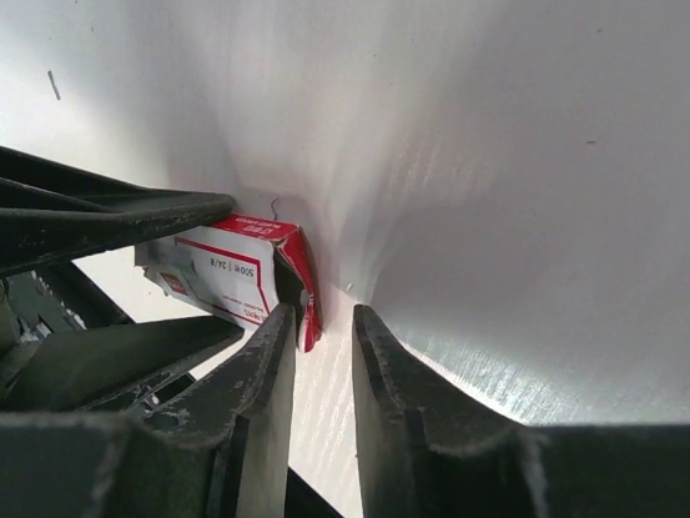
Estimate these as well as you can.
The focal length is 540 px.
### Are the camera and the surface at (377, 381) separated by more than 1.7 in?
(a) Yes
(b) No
(a)

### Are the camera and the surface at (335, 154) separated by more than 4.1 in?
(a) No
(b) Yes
(b)

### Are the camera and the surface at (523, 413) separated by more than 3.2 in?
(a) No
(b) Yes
(b)

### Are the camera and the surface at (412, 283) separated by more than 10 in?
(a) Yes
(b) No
(b)

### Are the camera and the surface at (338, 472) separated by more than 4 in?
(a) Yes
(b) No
(a)

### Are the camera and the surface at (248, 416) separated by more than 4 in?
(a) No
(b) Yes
(a)

